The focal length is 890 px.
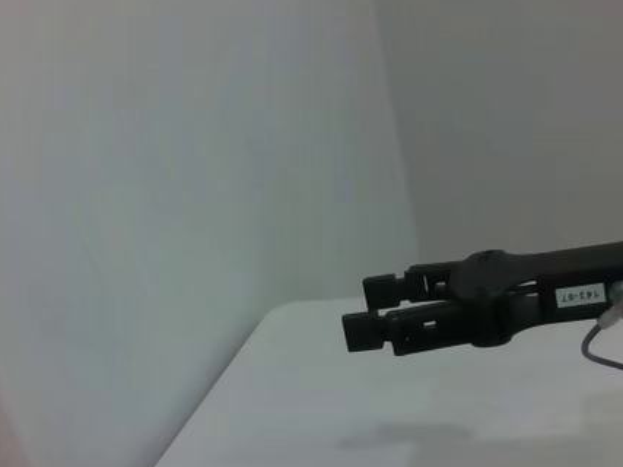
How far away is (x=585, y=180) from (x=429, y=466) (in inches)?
16.61

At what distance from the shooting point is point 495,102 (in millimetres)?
745

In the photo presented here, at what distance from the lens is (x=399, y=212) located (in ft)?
2.875

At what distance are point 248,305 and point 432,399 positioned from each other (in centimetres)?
17.5

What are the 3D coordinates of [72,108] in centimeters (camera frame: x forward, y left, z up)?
(41.7, 11.3, 5.9)

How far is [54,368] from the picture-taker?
390 mm

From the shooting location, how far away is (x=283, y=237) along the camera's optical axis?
0.628 m

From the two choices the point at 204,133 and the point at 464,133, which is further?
the point at 464,133

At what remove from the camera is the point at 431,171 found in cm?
78.8

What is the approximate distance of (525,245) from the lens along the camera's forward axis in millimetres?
782

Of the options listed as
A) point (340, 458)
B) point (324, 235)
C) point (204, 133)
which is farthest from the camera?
point (324, 235)

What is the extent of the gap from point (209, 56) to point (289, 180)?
12.9 centimetres

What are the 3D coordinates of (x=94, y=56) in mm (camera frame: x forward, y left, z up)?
(437, 107, 87)

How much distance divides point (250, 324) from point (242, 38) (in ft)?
0.617

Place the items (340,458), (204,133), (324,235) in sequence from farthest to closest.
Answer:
(324,235)
(204,133)
(340,458)

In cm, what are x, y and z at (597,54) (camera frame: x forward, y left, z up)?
(70.7, -21.5, 13.5)

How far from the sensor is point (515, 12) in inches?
28.19

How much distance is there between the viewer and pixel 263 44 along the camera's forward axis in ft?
2.029

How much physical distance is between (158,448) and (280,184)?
0.758ft

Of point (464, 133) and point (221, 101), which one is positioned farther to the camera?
point (464, 133)

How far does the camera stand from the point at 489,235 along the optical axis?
0.790 metres

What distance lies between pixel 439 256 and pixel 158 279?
39.4 cm
